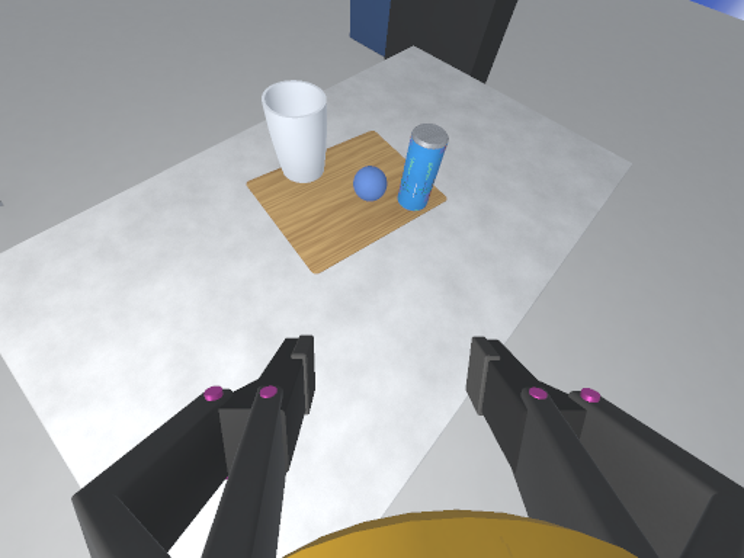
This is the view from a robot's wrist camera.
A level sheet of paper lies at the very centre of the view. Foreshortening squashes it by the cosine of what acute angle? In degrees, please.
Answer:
30 deg
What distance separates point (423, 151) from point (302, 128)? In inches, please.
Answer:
7 in
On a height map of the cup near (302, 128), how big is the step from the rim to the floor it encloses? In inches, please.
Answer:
5 in
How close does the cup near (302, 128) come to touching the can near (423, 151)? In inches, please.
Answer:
5 in
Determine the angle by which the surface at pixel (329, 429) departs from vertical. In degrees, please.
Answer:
90 deg
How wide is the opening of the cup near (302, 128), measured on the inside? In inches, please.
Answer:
3 in
